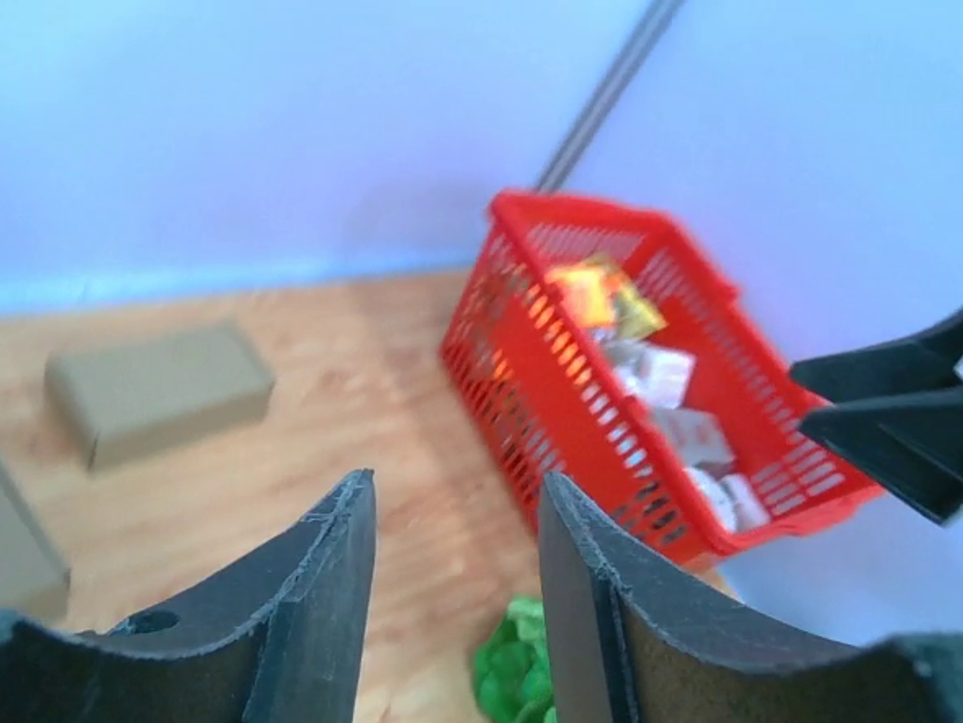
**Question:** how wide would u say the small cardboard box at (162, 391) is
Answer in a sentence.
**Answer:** My estimate is 0.104 m.

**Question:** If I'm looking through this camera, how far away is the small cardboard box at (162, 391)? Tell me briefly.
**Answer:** Approximately 0.645 m.

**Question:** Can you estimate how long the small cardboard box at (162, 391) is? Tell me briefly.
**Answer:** Around 0.184 m long.

